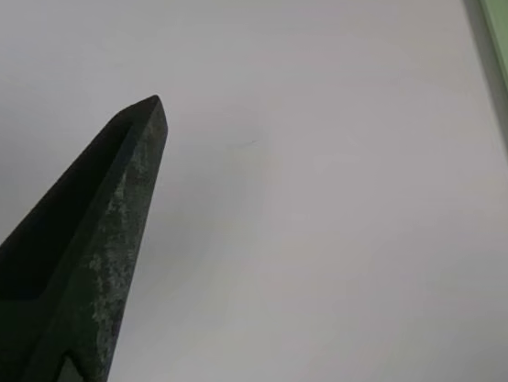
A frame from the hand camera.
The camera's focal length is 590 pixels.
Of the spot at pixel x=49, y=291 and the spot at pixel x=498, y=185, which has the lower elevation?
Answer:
The spot at pixel x=498, y=185 is lower.
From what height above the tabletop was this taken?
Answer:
The camera is at 31.8 cm.
